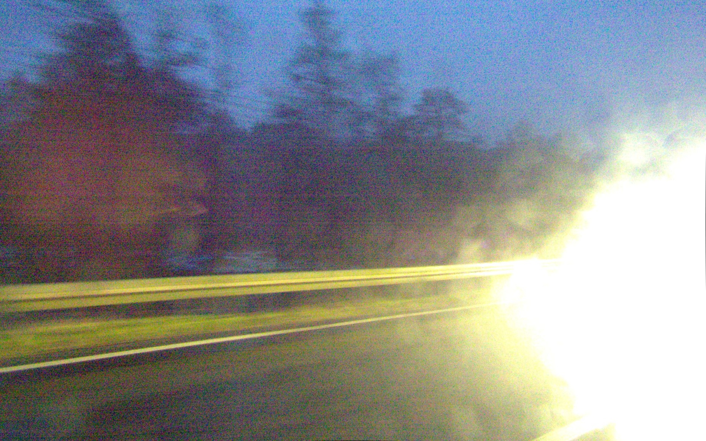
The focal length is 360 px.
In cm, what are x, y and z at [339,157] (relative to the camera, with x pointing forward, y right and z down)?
(2888, -125, -505)

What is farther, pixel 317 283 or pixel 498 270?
pixel 498 270

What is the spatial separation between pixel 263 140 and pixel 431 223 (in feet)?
86.1

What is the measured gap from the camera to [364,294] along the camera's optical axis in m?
30.3

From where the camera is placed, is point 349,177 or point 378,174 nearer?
point 349,177

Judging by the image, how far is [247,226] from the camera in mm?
6094

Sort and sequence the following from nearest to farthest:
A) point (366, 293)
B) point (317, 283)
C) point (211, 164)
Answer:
point (317, 283), point (211, 164), point (366, 293)

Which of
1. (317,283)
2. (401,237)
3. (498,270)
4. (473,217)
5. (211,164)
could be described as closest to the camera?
(317,283)

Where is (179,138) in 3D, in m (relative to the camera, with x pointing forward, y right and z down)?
(23.91, -11.60, -5.37)

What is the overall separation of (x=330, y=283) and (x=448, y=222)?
112 ft

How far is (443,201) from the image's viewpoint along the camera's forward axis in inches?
1555

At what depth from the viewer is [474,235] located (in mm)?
40611

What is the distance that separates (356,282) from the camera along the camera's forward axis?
6.62 meters

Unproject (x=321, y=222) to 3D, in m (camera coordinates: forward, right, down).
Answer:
(23.32, -2.23, -0.02)

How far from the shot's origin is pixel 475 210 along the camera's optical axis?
40923mm

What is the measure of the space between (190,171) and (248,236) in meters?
20.5

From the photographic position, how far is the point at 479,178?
1617 inches

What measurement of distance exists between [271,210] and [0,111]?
24.9 meters

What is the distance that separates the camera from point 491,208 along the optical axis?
43793 millimetres

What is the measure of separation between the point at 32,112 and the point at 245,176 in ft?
97.5

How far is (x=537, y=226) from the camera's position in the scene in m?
50.5

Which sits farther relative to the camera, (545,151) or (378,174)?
(545,151)

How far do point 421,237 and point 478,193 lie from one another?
358 inches
